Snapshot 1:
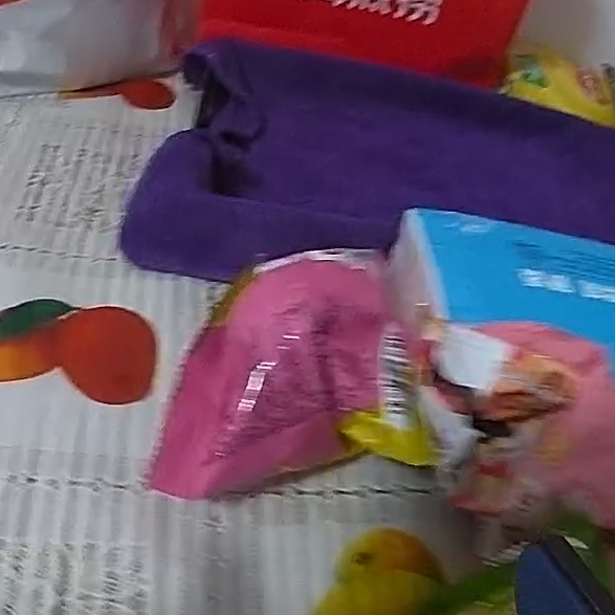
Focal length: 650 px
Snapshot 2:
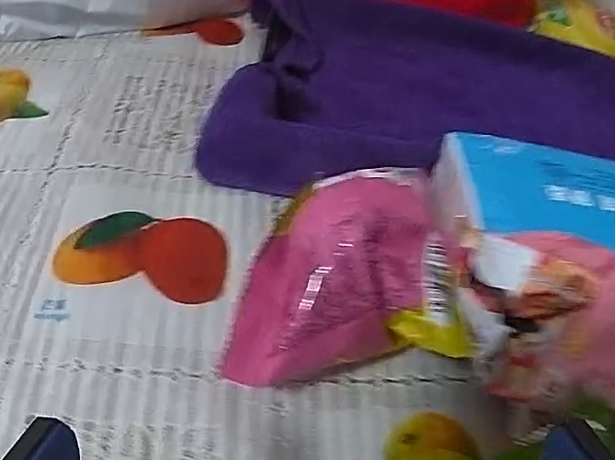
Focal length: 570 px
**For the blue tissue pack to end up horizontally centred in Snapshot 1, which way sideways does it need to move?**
Left.

